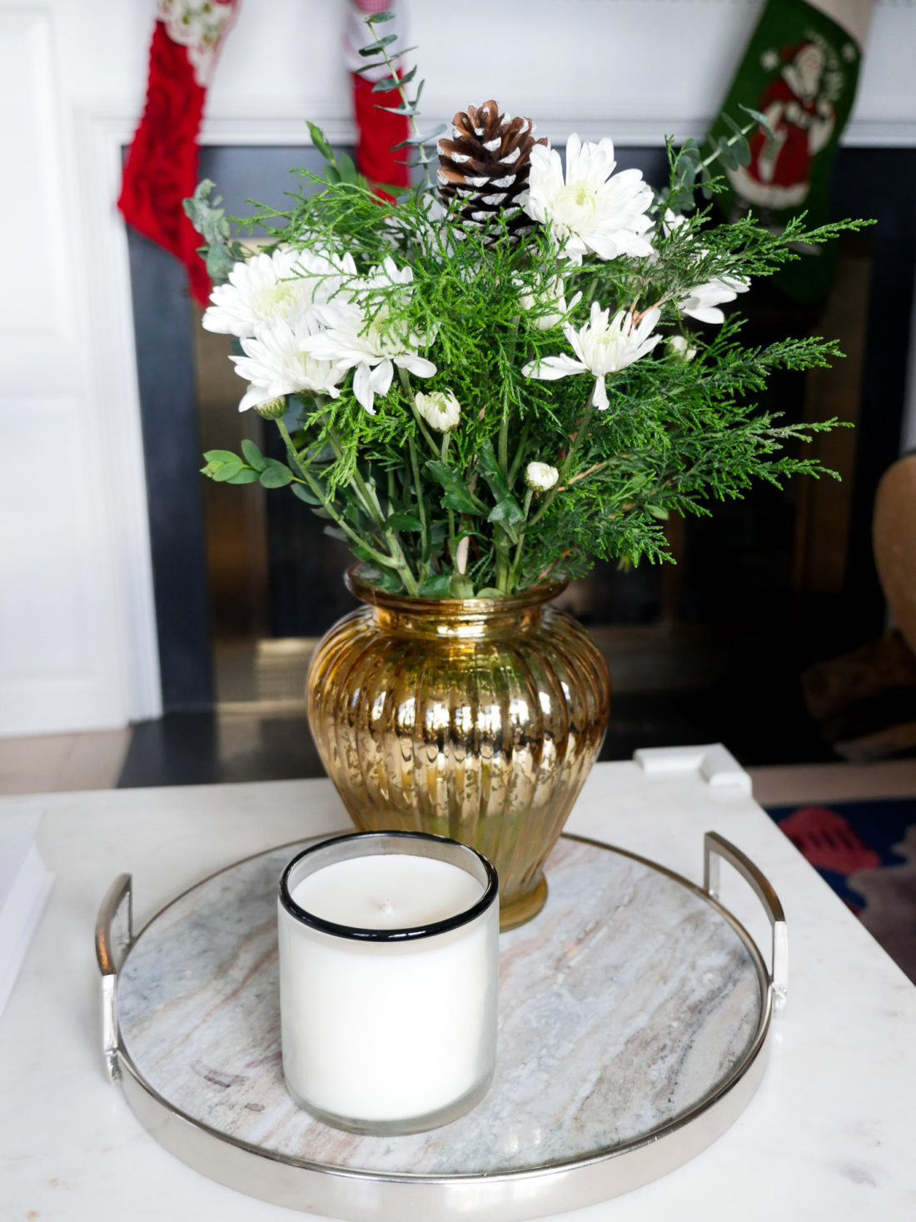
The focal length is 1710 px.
Looking at this photo, what's the depth of the festive flower arrangement @ (503,352)?
=> 86.3 centimeters
Looking at this photo, what's the depth of the gold mercury glass vase @ (463,722)?
=> 94.9 centimeters
Looking at this photo, what's the depth of the glass candle jar @ (389,979)?
=> 79.4 centimeters
Looking at this photo, what's the depth of the black rim on candle jar @ (377,848)?
=> 87.1 centimeters
Looking at this photo, what's the depth of the pine cone @ (487,169)?
=> 89.2 centimeters
Tell me how wide the gold mercury glass vase @ (463,722) is.
=> 17.6 centimeters
What is the true length of the black rim on candle jar @ (377,848), not its size in pixels?
=> 10.7 centimeters
Determine whether the glass candle jar @ (389,979) is narrower than 6.2 centimeters. True or false?
=> false
